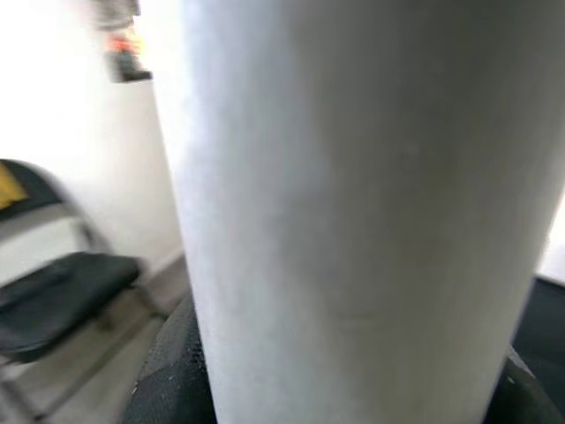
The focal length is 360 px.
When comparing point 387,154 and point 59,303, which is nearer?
point 387,154

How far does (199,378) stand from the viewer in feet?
0.209

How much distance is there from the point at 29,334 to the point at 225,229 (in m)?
1.002

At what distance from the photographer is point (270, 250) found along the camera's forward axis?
0.053 m

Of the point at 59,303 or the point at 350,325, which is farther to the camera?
the point at 59,303

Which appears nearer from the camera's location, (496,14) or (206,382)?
(496,14)

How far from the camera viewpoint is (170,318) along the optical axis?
0.233 feet

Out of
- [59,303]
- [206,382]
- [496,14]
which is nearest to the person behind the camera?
[496,14]

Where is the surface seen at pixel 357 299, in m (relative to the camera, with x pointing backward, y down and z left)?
(-0.053, 0.013, -0.011)

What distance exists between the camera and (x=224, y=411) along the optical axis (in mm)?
66

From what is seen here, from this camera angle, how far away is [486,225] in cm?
4.9

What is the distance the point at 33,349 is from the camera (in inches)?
31.13

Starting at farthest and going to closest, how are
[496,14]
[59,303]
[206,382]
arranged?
[59,303]
[206,382]
[496,14]

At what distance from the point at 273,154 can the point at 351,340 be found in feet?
0.103

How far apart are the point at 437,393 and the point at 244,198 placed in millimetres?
46

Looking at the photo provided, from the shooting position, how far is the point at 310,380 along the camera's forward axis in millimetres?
59

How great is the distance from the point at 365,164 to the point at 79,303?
3.337 feet

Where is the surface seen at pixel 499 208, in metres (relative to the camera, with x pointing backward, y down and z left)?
(-0.049, 0.000, -0.030)

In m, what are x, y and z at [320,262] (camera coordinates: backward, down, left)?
(-0.051, 0.008, -0.005)

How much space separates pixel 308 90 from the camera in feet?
0.143

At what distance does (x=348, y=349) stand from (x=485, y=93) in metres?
0.041

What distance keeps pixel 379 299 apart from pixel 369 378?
0.050 feet

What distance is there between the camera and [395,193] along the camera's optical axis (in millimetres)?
46
